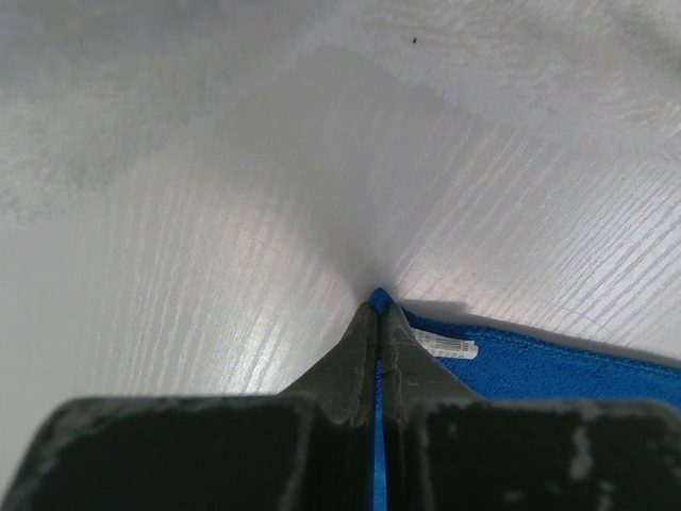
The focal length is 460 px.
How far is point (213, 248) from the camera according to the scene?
13.8 centimetres

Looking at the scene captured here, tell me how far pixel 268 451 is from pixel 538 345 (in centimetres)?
14.2

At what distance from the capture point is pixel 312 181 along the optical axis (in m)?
0.122

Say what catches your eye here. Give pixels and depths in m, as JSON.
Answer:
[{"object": "small white label", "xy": [445, 344], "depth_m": 0.150}]

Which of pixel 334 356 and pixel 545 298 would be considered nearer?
pixel 334 356

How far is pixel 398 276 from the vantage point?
139 millimetres

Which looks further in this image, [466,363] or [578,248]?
[466,363]

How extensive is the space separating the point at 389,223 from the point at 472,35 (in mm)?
56

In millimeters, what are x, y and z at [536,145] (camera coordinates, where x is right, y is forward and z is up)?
(50, 113, 28)

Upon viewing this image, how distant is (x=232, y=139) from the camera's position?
0.384 feet

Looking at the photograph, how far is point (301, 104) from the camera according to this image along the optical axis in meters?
0.111

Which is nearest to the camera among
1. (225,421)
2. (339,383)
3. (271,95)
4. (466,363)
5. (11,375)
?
(225,421)

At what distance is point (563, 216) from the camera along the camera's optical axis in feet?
0.404

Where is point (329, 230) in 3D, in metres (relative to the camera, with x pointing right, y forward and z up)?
(-0.003, 0.131, 0.007)

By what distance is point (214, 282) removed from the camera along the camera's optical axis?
0.145m

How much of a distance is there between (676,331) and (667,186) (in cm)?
6.1

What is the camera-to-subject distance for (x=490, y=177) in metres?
0.118

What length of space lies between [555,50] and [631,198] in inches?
2.26
